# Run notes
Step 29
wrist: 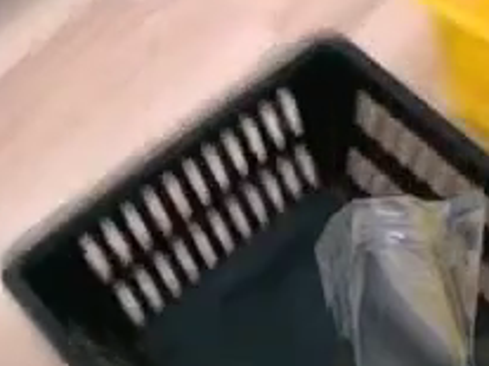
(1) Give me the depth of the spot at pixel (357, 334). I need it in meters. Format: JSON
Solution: {"value_m": 0.093}
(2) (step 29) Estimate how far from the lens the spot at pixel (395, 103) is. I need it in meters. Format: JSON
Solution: {"value_m": 0.200}
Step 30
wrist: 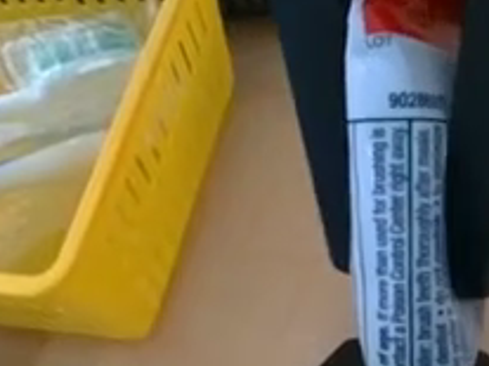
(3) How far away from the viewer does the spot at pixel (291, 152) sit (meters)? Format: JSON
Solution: {"value_m": 0.222}
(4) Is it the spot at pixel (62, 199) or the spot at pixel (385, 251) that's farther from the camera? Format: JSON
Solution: {"value": "spot at pixel (62, 199)"}
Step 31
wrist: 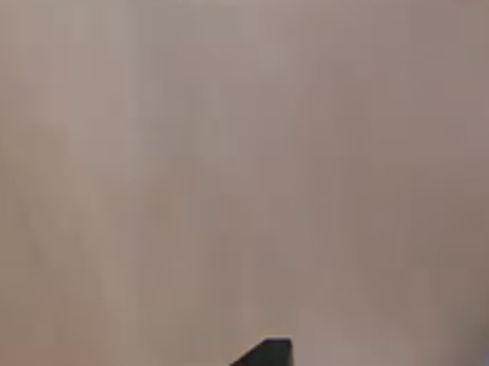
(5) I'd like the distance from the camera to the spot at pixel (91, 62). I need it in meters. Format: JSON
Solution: {"value_m": 0.155}
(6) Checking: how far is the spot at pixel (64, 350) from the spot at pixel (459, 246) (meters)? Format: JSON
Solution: {"value_m": 0.083}
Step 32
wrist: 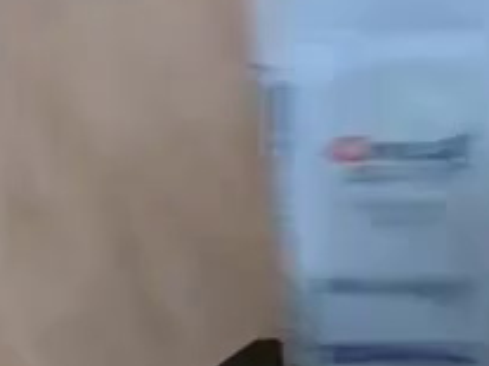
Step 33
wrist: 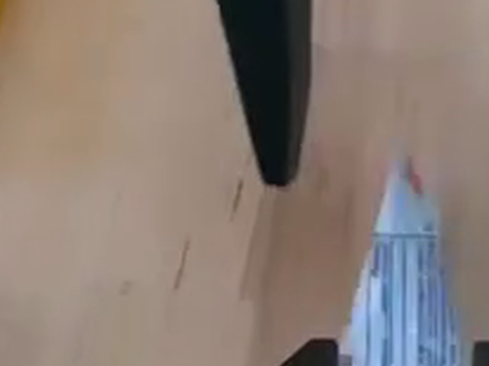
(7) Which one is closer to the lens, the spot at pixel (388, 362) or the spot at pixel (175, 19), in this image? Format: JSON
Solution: {"value": "spot at pixel (388, 362)"}
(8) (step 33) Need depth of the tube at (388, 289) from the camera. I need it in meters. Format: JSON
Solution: {"value_m": 0.126}
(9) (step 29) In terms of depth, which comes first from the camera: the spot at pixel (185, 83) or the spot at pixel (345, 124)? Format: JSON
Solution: {"value": "spot at pixel (345, 124)"}
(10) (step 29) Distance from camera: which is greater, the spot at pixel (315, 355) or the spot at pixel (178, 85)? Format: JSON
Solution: {"value": "spot at pixel (178, 85)"}
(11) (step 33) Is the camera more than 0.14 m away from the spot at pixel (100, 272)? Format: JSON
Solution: {"value": true}
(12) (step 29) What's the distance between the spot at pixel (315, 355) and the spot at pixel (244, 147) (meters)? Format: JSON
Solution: {"value_m": 0.062}
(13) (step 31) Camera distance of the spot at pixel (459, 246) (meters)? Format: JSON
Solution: {"value_m": 0.151}
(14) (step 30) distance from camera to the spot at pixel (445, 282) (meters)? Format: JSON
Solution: {"value_m": 0.081}
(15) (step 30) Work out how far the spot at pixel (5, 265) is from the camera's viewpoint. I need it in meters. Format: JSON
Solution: {"value_m": 0.216}
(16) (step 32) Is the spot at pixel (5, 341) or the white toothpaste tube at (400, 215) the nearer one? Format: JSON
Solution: {"value": "white toothpaste tube at (400, 215)"}
